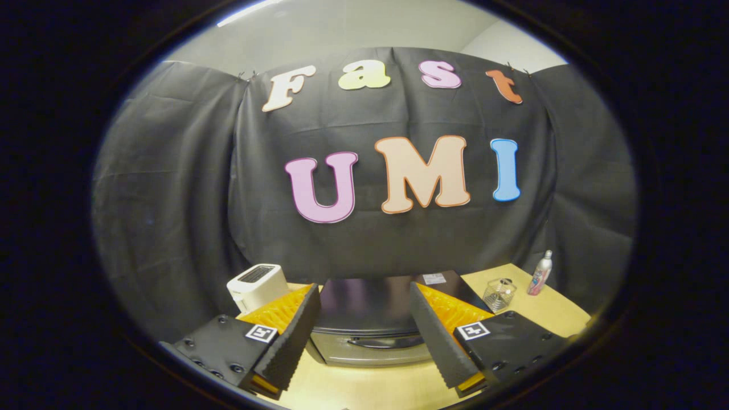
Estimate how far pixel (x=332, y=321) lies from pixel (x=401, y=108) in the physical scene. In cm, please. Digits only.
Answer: 79.1
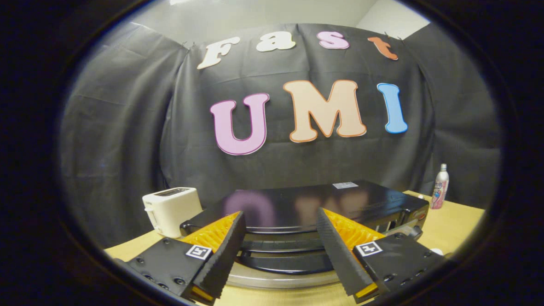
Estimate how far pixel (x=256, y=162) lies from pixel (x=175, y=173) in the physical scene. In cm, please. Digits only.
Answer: 47.6
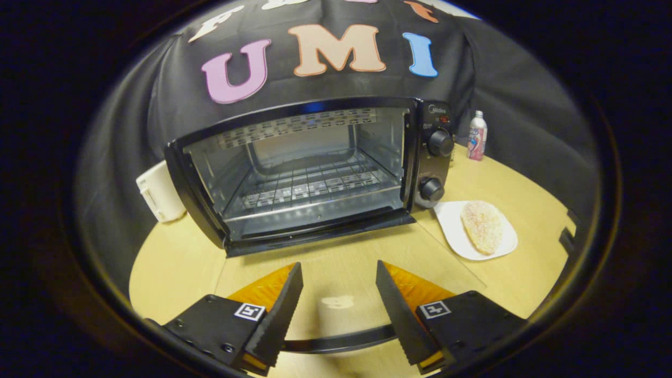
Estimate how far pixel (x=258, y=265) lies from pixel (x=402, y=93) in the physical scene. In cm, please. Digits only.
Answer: 76.6
